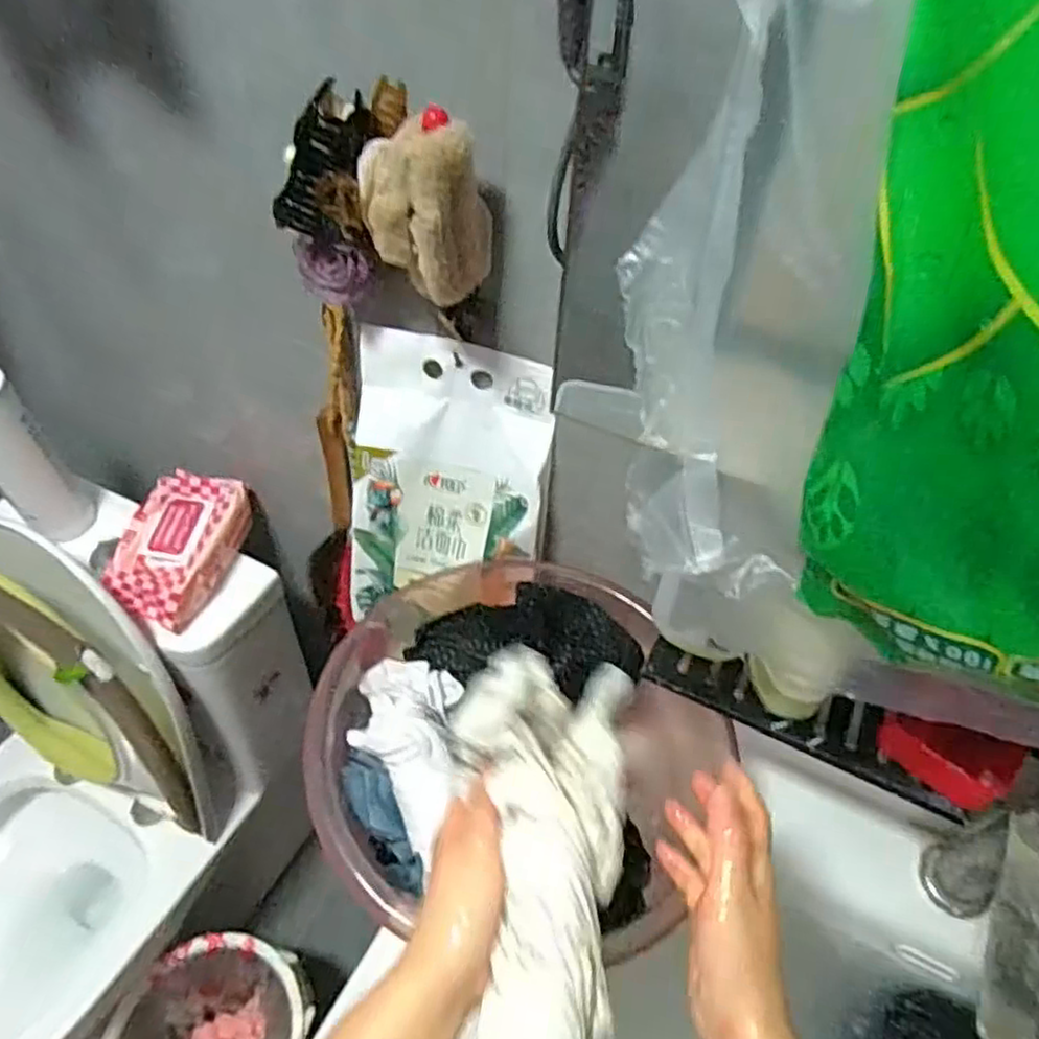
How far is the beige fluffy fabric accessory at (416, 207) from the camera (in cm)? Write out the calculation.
Edges: (409, 115), (454, 306)
Real span ≈ 13.1 cm
Apparent span = √((454 − 409)² + (306 − 115)²) = 196 px
Focal length ≈ 730 px
Distance = focal length × real span ÷ apparent span = 730 × 13.1 ÷ 196 = 48.8 cm
